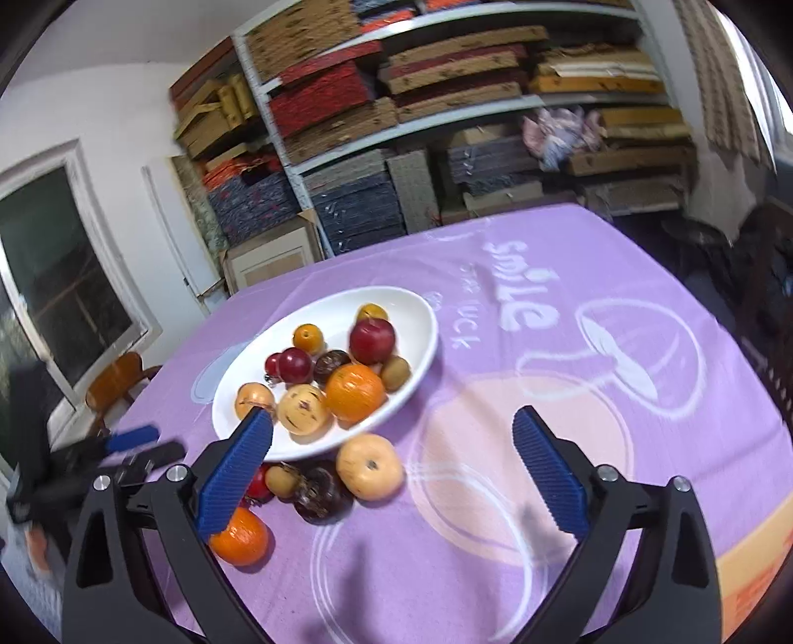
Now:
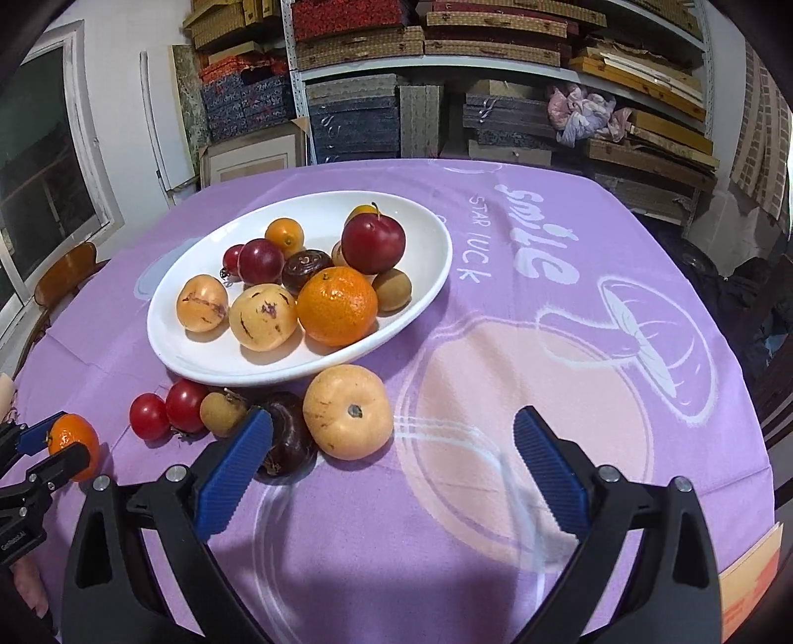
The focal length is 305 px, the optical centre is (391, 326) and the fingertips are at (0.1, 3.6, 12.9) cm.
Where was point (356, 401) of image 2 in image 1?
[372, 458]
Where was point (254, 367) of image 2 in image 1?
[301, 446]
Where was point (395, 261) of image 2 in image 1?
[390, 352]
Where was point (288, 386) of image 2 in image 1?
[326, 455]
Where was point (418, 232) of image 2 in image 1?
[411, 318]
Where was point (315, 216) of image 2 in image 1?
[332, 316]
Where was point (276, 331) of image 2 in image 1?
[313, 419]
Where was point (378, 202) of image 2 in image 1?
[377, 298]
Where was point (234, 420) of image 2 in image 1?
[291, 483]
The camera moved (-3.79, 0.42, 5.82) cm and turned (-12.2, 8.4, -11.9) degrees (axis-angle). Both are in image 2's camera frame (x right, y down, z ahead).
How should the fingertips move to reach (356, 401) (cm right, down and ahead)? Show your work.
Same point in image 1: (372, 458)
Lens distortion: too large to triangulate
Depth ≈ 13.5 cm
Right of the camera = (x − centre x) × depth / focal length = (356 − 391) × 13.5 / 305 = -1.5 cm
Down from the camera = (y − centre y) × depth / focal length = (401 − 326) × 13.5 / 305 = 3.3 cm
Offset = (right, down, depth) − fingertips = (-1.5, 3.3, 13.5) − (0.1, 3.6, 12.9) = (-1.6, -0.3, 0.6) cm
Between the fingers? maybe
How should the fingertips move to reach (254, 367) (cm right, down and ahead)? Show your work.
Same point in image 1: (301, 446)
Lens distortion: too large to triangulate
Depth ≈ 17.9 cm
Right of the camera ≈ -8.7 cm
Down from the camera ≈ 2.6 cm
Offset = (right, down, depth) − fingertips = (-8.7, 2.6, 17.9) − (0.1, 3.6, 12.9) = (-8.8, -1.0, 5.0) cm
Between the fingers? no
